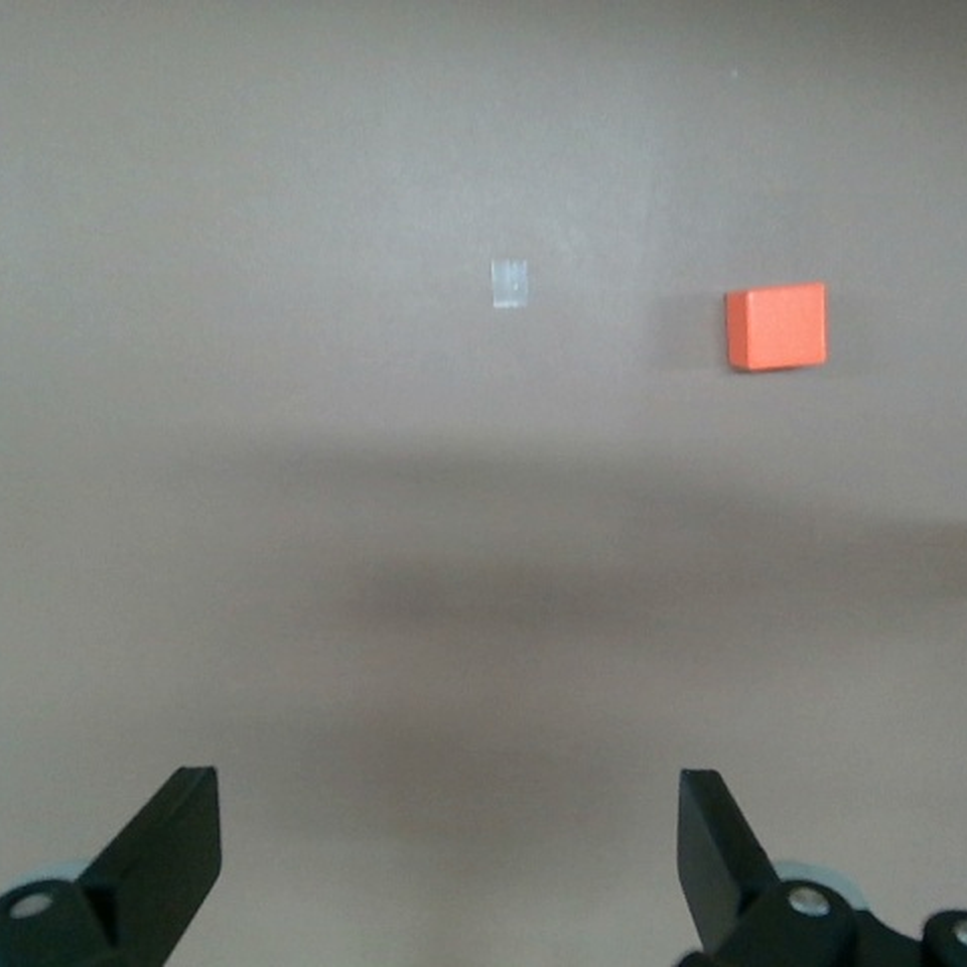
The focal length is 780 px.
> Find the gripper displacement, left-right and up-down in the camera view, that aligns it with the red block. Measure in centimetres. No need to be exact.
Right by 19 cm, up by 14 cm
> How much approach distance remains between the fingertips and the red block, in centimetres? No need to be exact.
34 cm
